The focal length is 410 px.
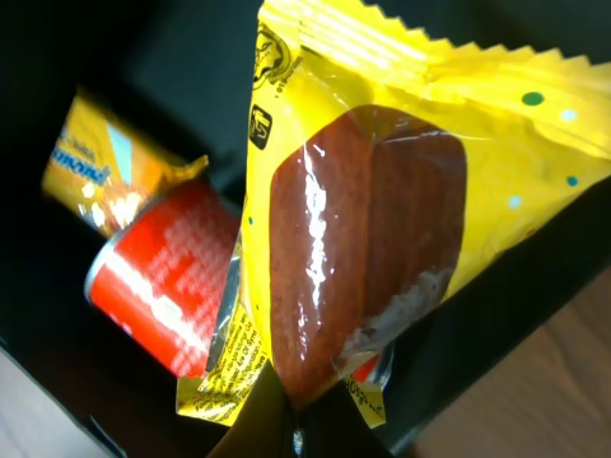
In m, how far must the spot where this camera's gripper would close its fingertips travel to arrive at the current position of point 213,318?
0.05

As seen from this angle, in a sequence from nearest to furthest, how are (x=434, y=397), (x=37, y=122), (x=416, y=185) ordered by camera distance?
(x=416, y=185) < (x=434, y=397) < (x=37, y=122)

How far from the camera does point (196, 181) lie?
166 millimetres

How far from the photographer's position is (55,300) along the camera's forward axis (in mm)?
172

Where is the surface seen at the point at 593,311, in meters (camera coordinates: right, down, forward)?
(0.126, 0.036, 0.184)

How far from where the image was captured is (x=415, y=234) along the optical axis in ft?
0.22

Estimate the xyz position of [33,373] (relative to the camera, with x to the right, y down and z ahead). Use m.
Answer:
(-0.097, 0.051, 0.143)

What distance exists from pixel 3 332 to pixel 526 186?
0.17 metres

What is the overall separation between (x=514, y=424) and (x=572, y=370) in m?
0.04

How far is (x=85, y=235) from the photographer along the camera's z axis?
0.697ft

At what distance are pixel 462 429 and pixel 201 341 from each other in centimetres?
14.0

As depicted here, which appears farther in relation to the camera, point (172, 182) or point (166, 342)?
point (172, 182)

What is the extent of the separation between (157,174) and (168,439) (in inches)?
4.25

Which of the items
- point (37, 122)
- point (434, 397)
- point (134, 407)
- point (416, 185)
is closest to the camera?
point (416, 185)

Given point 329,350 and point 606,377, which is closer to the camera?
point 329,350

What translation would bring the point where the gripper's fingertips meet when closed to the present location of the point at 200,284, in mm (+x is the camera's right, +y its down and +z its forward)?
(-33, -16, 45)

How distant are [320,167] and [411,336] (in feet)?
0.45

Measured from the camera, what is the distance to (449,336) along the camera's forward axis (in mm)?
149

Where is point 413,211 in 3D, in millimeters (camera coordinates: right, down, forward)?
(17, -3, 67)

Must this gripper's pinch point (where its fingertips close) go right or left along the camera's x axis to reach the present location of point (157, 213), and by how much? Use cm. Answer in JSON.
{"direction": "left", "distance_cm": 4.9}

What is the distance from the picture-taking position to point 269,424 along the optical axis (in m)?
0.06

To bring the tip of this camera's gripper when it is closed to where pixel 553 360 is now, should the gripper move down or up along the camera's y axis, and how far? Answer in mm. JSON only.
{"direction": "down", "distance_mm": 25}

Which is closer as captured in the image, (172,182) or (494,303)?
(494,303)

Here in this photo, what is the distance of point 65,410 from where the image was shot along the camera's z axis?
0.14 m

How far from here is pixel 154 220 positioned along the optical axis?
14.2 cm

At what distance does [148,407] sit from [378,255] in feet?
0.46

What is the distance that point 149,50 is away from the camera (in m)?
0.20
